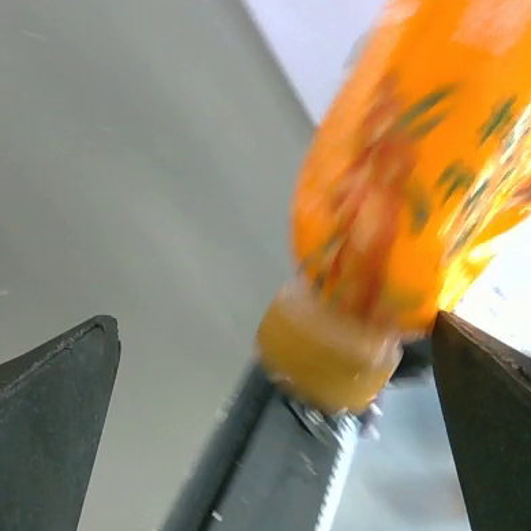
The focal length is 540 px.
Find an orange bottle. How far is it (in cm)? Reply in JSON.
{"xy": [498, 51], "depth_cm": 10.5}
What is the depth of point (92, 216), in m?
0.398
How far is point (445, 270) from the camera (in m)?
0.121
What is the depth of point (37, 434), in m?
0.101
